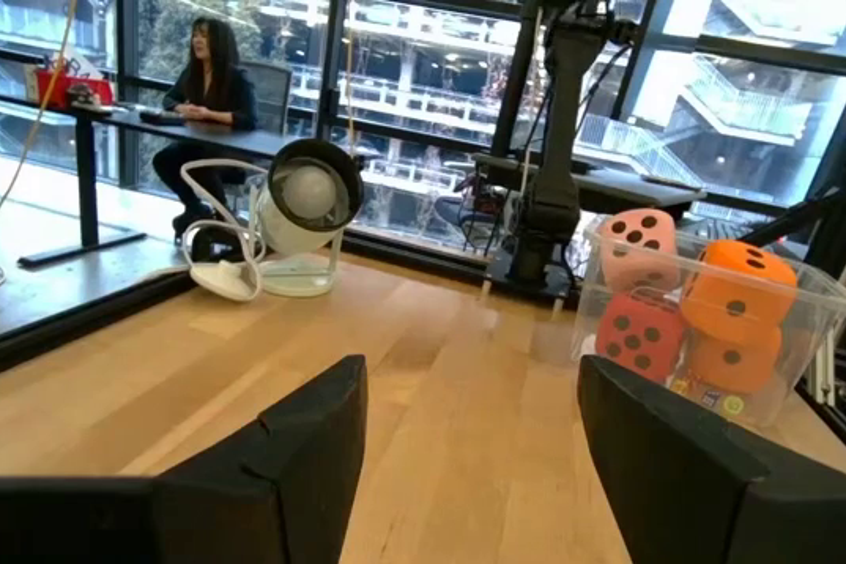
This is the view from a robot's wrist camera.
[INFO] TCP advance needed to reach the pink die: 37.5 centimeters
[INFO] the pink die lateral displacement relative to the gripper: right 19.6 centimeters
